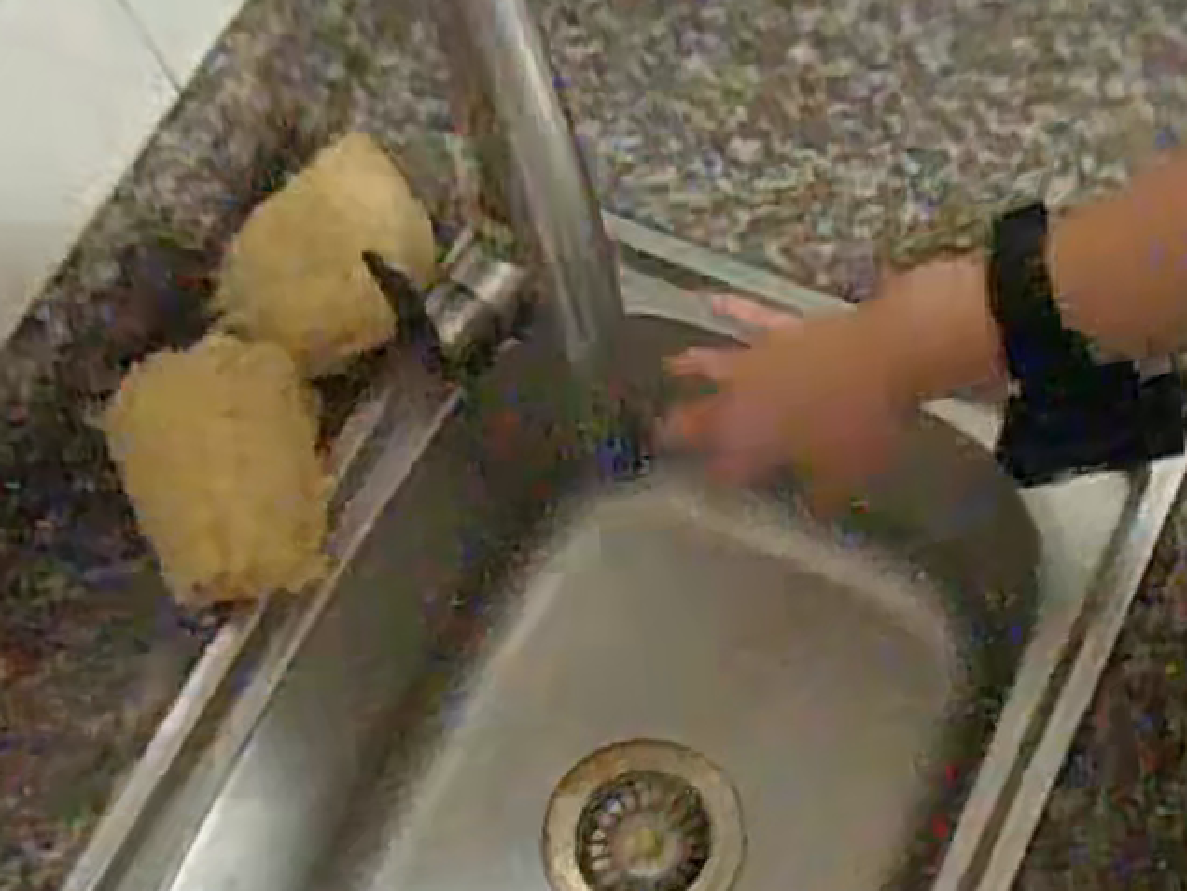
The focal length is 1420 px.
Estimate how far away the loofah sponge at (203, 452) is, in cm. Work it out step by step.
Opposite edges: (216, 330), (216, 608)
Actual size ~ 11.9 cm
Size in the image = 608 - 330 = 278 px
Depth = focal length * actual size / size in the image = 1420 * 11.9 / 278 = 60.8 cm
